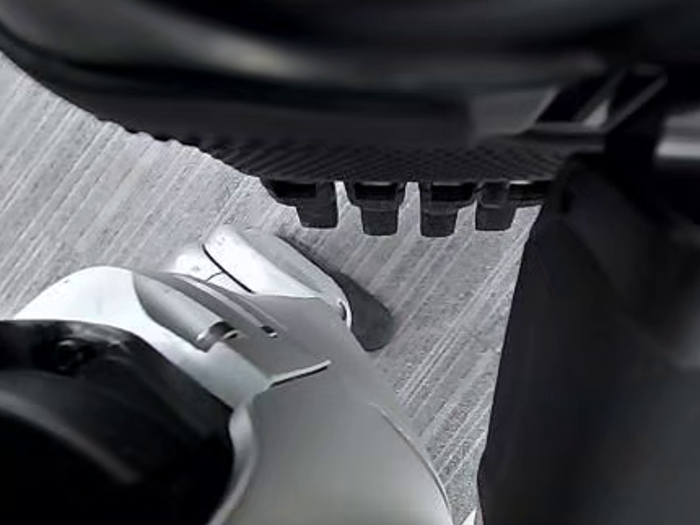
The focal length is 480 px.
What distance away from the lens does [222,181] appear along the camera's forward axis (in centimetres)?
63.0

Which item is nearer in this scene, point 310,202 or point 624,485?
point 624,485

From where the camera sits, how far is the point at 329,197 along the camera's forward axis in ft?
0.463

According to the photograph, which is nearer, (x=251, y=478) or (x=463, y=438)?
(x=251, y=478)

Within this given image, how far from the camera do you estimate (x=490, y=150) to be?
0.067 meters

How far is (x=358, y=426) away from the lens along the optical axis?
0.100 metres

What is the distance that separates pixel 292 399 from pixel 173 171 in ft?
1.935

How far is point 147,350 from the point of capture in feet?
0.288

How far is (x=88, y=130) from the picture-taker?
64.0cm

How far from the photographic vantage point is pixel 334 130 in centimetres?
6.6

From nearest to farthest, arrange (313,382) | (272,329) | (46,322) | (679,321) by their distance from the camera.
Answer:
(679,321)
(46,322)
(313,382)
(272,329)

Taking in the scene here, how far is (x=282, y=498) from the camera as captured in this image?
2.75 inches

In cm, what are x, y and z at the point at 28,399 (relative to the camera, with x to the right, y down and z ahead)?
(-3.9, 1.7, 6.4)

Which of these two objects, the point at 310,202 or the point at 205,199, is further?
the point at 205,199

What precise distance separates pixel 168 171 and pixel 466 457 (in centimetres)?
51.5

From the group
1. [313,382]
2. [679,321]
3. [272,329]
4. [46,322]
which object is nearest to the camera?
[679,321]

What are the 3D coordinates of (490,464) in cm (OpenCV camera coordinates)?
(2.2, 3.1, 7.2)

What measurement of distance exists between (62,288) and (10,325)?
8.2 cm

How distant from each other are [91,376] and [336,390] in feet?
0.169

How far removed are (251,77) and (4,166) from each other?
71.9cm

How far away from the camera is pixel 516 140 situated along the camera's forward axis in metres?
0.063

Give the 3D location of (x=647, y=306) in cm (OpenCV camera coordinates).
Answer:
(2.8, 0.4, 4.3)

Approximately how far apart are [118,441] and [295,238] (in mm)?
558
